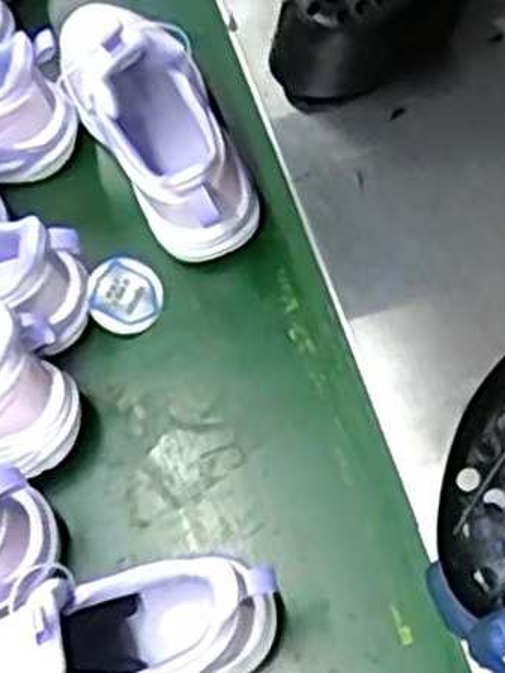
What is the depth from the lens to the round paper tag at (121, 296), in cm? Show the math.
Edges: (125, 256), (125, 336)
True size parallel to the image plane ≈ 5.2 cm
Size in pixels = 336 − 256 = 80 px
Focal length ≈ 1010 px
Depth = focal length × true size ÷ size in pixels = 1010 × 5.2 ÷ 80 = 65.7 cm
